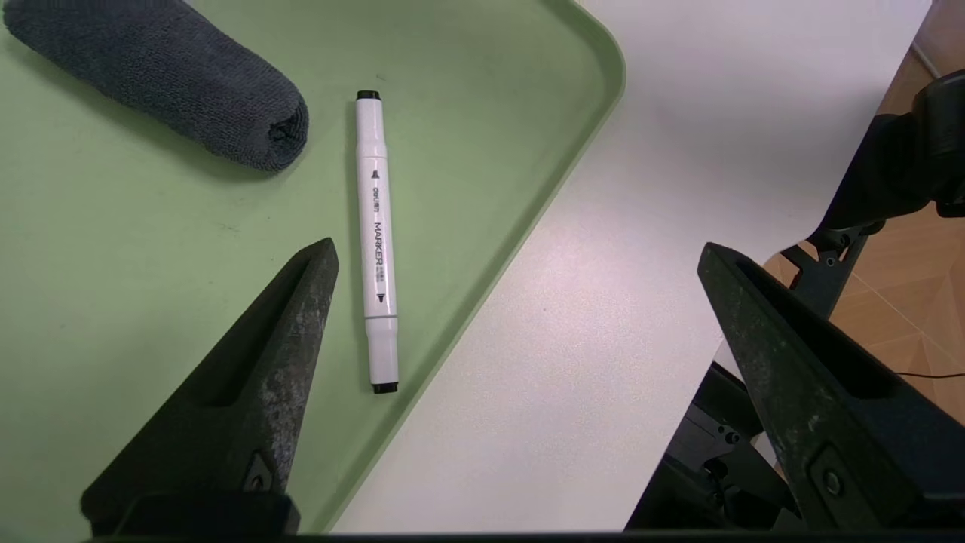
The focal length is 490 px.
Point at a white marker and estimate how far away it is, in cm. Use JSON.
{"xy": [370, 151], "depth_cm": 24.4}
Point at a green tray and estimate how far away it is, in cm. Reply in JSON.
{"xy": [152, 232], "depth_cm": 23.0}
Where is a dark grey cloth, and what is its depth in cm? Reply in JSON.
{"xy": [142, 47], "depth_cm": 19.3}
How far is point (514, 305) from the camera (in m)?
0.270
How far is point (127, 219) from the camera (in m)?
0.227
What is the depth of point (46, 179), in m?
0.221
